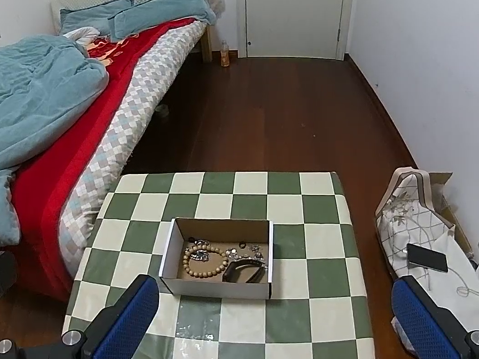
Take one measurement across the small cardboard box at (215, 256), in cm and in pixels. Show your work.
Physical size ~ 13.5 cm
Edge pixels: (214, 297), (217, 219)
Apparent size = sqrt((217 - 214)**2 + (297 - 219)**2) = 78 px
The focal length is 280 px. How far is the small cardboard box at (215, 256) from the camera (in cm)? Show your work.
Distance = focal length * physical size / apparent size = 280 * 13.5 / 78 = 48.5 cm
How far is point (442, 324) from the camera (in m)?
0.074
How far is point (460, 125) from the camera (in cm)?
86.3
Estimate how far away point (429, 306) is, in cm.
8.4
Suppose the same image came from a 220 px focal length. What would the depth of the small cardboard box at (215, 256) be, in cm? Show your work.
Distance = focal length * physical size / apparent size = 220 * 13.5 / 78 = 38.1 cm
